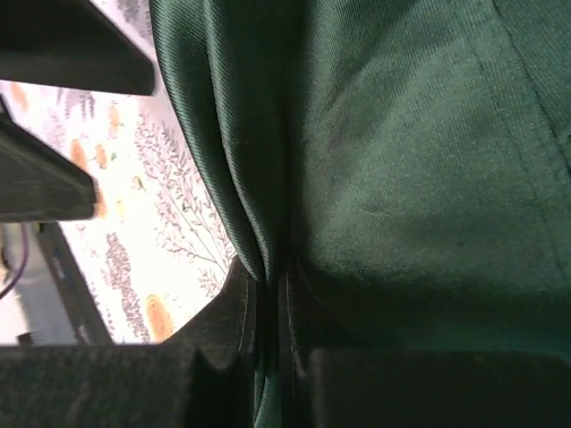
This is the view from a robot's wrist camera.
closer: the surface at (296, 253) or the surface at (203, 195): the surface at (296, 253)
camera-nearest of the surface at (81, 143) and the surface at (360, 131): the surface at (360, 131)
the surface at (450, 173) camera distance: 10.0 centimeters
depth to the surface at (562, 220): 8.5 centimeters
distance the surface at (296, 253) to the surface at (462, 167): 5.8 centimeters
